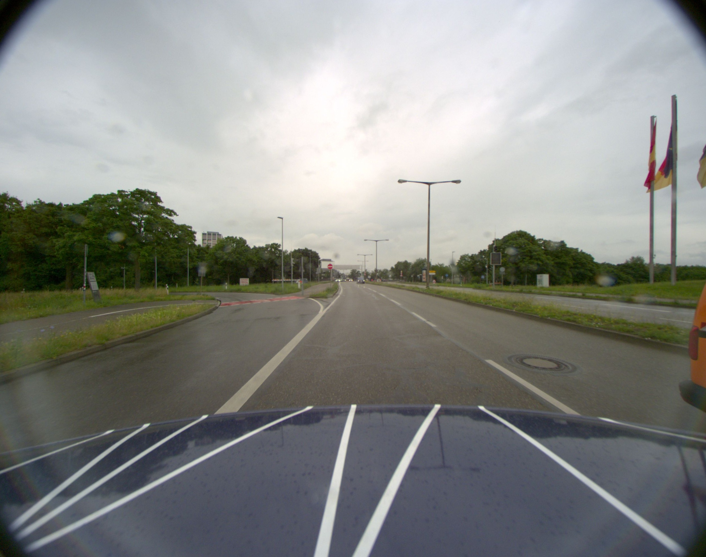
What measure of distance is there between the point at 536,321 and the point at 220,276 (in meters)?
75.7

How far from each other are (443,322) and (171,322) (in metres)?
9.75

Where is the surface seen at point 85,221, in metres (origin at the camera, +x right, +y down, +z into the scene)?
(-24.49, -5.43, 22.54)

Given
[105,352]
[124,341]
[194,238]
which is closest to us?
[105,352]

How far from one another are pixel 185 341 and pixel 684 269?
9110 millimetres

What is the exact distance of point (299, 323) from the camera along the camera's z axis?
916 centimetres

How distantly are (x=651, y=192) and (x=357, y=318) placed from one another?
3924 cm

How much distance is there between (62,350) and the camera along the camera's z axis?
5352 mm

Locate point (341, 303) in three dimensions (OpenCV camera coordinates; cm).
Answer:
(-82, 140, 1529)

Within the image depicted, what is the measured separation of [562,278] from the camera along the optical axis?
53.2 m

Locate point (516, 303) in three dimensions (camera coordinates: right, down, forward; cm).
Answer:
(681, 95, 1039)

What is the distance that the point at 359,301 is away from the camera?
15.5 m

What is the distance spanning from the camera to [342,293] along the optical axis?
25229 millimetres

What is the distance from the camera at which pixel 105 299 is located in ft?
56.2

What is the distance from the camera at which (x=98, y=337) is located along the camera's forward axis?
6.44 m

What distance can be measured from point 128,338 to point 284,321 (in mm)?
4457

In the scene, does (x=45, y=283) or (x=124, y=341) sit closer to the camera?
(x=124, y=341)

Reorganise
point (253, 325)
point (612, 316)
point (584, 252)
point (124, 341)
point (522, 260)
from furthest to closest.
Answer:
point (584, 252) → point (522, 260) → point (253, 325) → point (124, 341) → point (612, 316)

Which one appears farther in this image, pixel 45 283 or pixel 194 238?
pixel 45 283

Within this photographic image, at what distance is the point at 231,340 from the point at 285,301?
38.1ft

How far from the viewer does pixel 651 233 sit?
27.8 m

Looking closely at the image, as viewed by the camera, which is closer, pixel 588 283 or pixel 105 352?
pixel 588 283

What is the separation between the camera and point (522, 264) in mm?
48807
